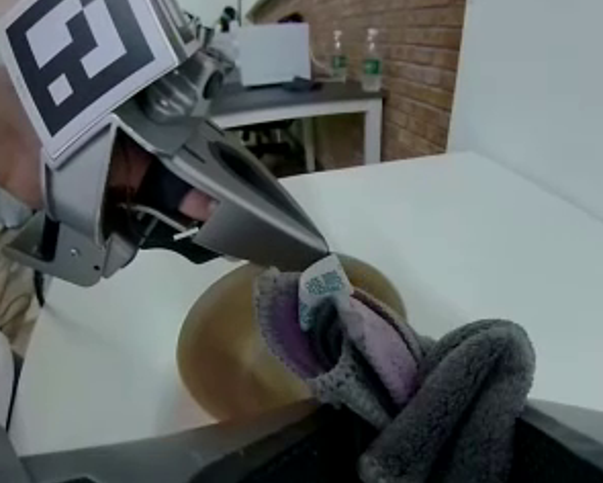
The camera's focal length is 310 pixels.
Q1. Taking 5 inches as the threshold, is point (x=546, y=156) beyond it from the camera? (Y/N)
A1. Y.

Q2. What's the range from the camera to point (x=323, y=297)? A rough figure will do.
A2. 4 inches.

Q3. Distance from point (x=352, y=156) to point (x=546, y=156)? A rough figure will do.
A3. 47 inches.

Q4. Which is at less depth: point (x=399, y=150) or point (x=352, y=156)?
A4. Point (x=399, y=150).

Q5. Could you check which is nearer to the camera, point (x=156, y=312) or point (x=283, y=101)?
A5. Point (x=156, y=312).

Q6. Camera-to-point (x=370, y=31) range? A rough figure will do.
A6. 38 inches.

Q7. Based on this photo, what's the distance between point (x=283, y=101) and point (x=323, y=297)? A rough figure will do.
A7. 42 inches.

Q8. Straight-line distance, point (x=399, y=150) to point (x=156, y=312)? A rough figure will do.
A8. 40 inches.

